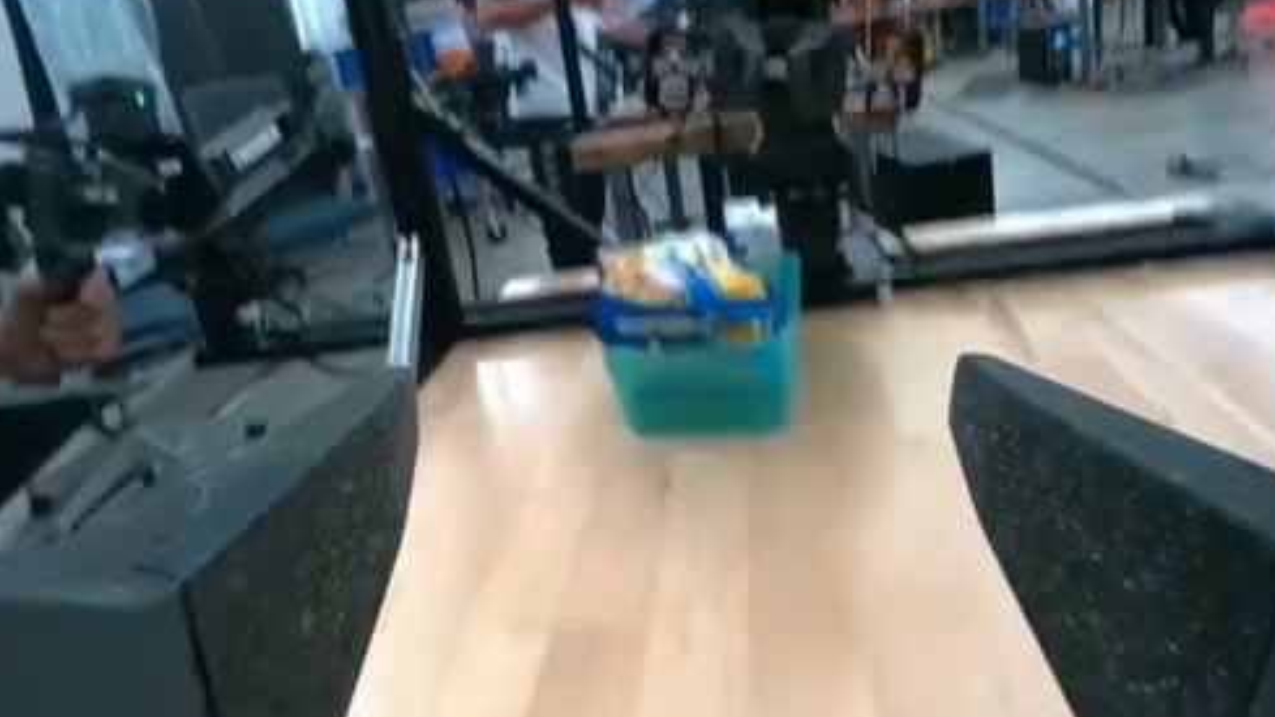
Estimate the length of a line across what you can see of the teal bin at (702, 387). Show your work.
Real size ≈ 12.7 cm
Edge pixels: (630, 421), (797, 335)
Size in the image = √((797 − 630)² + (421 − 335)²) = 188 px
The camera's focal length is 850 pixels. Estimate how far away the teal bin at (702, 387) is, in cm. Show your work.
Depth = focal length × real size / size in the image = 850 × 12.7 / 188 = 57.4 cm
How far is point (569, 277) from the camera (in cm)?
92.1
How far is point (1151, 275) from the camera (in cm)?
68.8
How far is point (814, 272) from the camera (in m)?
0.760
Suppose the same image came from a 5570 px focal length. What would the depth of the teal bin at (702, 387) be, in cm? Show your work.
Depth = focal length × real size / size in the image = 5570 × 12.7 / 188 = 376.3 cm
